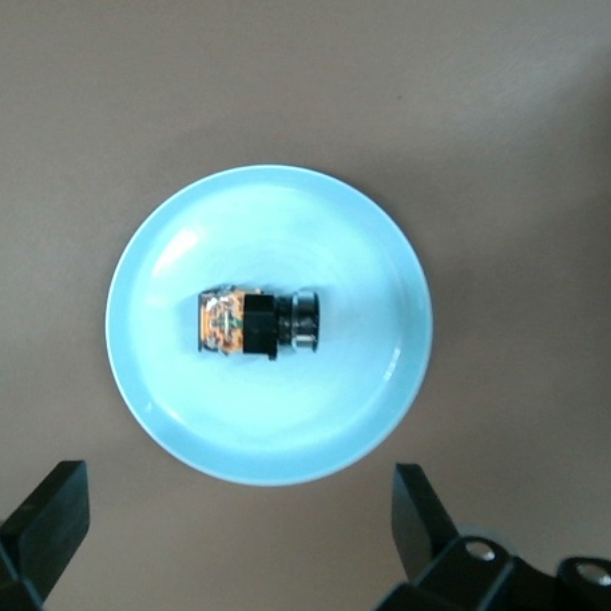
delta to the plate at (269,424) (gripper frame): 0.3 inches right, 1.2 inches down, 6.0 inches forward
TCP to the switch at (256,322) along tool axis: 4.9 inches
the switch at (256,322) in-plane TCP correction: 0.0 inches right, 1.5 inches up
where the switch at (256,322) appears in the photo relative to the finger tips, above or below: above
